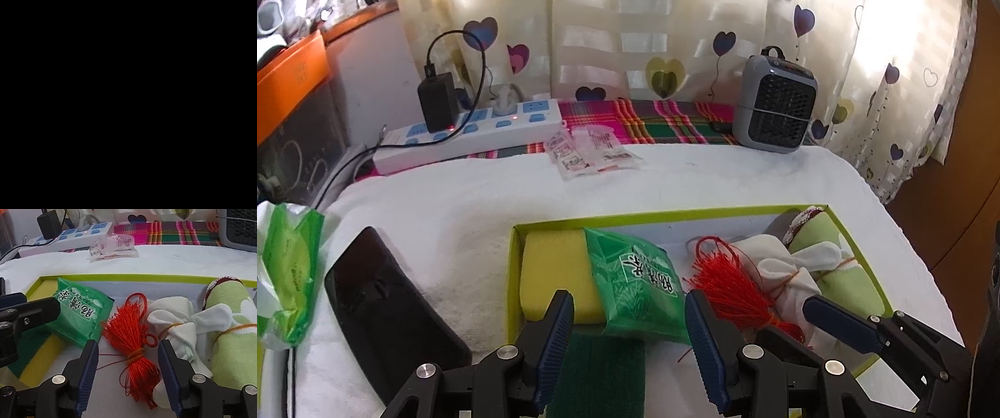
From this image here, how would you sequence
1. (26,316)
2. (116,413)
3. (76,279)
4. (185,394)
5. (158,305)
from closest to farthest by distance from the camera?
(185,394)
(26,316)
(116,413)
(158,305)
(76,279)

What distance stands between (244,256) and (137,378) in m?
0.274

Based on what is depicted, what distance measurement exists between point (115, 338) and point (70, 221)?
1.377 feet

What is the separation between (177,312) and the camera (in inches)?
5.78

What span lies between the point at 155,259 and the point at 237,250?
158 millimetres

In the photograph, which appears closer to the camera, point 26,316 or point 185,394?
point 185,394

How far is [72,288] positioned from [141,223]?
0.317 m

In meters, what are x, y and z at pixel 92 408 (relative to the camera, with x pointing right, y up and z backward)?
(-0.029, -0.079, -0.133)

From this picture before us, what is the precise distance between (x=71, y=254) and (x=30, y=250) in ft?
0.482

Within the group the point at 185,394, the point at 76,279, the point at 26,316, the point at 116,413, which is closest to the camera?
the point at 185,394

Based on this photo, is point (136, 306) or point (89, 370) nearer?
point (89, 370)

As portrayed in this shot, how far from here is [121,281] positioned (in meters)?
0.199

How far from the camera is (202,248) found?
0.284 meters

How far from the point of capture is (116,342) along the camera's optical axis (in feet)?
0.520

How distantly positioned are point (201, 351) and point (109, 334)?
0.087 m

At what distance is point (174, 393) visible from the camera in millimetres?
77

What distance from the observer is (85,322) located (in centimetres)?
17.1

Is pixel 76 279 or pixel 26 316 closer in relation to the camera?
pixel 26 316

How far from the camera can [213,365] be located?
0.405 ft

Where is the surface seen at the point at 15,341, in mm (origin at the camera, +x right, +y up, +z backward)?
(-54, -15, -73)

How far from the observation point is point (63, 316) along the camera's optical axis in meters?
0.161

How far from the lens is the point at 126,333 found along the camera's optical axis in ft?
0.506

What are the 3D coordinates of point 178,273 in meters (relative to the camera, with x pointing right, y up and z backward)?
(0.070, 0.054, -0.239)
